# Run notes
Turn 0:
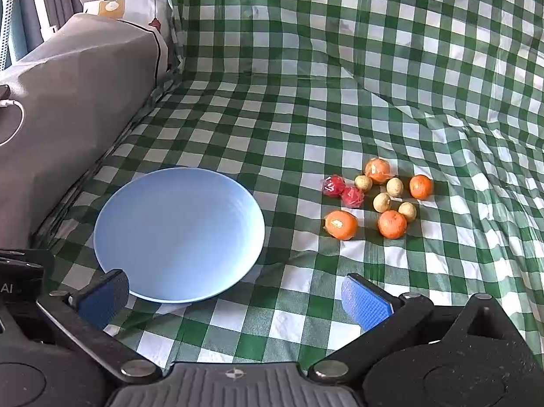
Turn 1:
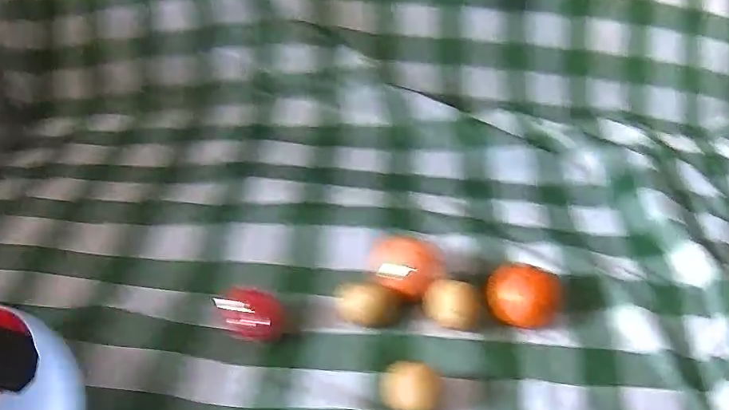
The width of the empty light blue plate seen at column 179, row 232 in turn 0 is 19.2 centimeters.
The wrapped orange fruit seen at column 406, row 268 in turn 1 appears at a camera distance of 33.1 centimeters.
